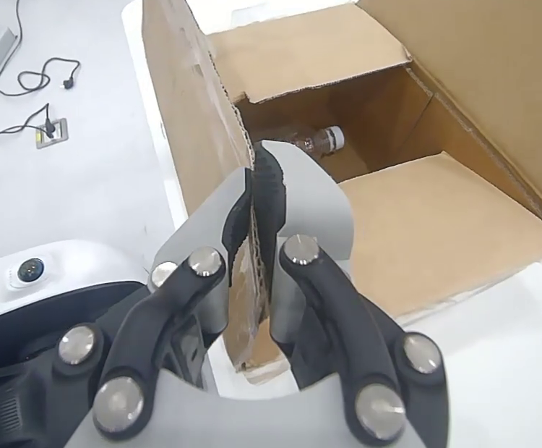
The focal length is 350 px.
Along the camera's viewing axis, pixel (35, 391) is 25 inches out.
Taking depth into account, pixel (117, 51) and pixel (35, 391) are 51 inches apart.
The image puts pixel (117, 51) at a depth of 54 inches.
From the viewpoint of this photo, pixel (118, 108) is 49 inches away.
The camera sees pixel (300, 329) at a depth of 4 inches.
